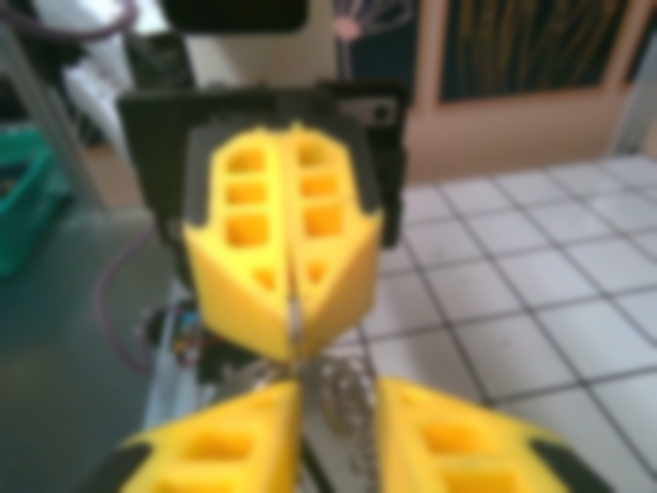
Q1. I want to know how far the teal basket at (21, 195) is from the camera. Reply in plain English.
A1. The depth is 0.587m.

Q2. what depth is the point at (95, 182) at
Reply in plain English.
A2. 0.683m.

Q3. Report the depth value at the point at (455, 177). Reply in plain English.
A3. Depth: 0.785m.

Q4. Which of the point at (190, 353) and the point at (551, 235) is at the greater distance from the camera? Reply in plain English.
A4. The point at (551, 235) is further away.

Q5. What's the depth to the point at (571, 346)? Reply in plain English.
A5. Approximately 0.433m.

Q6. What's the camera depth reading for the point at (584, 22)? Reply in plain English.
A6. The point at (584, 22) sits about 0.660m away.

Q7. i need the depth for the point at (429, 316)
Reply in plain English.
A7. 0.479m or so.

